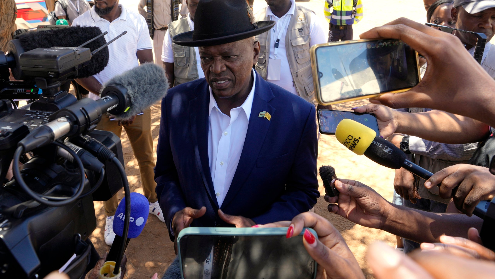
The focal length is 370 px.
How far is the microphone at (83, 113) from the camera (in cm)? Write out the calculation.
Edge pixels: (17, 146), (163, 73)
Physical size across the view ≈ 20.0 cm
Size in pixels = √((163 − 17)² + (146 − 73)²) = 163 px
Distance from the camera = focal length × physical size ÷ size in pixels = 370 × 20.0 ÷ 163 = 45.4 cm
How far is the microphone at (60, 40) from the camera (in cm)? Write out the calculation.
Edge pixels: (12, 68), (105, 66)
Physical size across the view ≈ 15.0 cm
Size in pixels = √((105 − 12)² + (68 − 66)²) = 93 px
Distance from the camera = focal length × physical size ÷ size in pixels = 370 × 15.0 ÷ 93 = 59.7 cm
